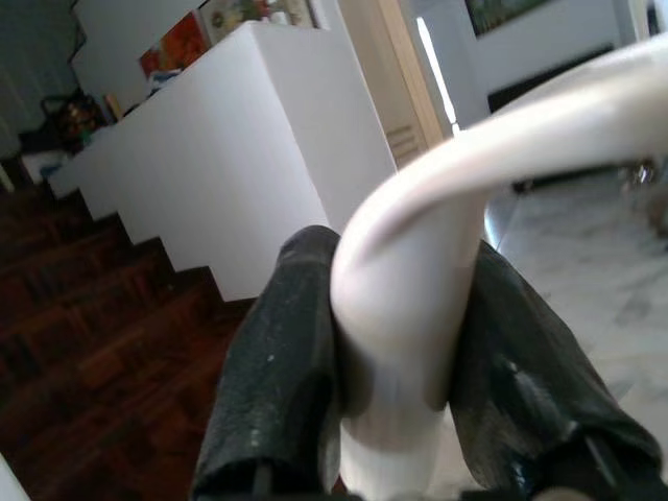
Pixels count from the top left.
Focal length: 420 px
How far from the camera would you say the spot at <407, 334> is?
Looks like 6.1 cm.
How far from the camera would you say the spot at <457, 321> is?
Looks like 6.3 cm.
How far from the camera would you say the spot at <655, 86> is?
Looks like 9.0 cm.
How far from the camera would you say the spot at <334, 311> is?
Looks like 6.5 cm.
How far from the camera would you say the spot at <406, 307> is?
Looks like 5.9 cm.
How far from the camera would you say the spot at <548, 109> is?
Looks like 7.1 cm.
